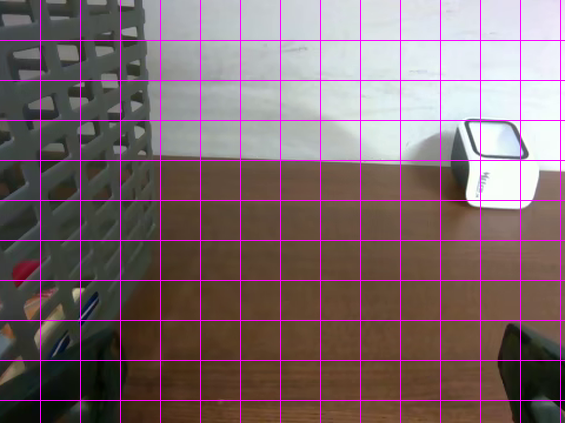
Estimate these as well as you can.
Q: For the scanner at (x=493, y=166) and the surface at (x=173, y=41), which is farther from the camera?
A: the surface at (x=173, y=41)
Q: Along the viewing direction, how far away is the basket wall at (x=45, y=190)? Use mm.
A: ~208 mm
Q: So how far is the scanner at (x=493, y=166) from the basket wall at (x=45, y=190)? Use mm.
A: ~467 mm
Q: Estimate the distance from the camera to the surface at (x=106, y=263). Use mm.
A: ~291 mm
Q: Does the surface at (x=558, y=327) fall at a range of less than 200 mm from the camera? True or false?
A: false
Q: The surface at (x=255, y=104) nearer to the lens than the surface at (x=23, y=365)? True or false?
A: false
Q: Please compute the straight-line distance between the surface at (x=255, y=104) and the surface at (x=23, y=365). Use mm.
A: ~472 mm
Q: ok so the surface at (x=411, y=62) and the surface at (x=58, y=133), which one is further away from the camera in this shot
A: the surface at (x=411, y=62)
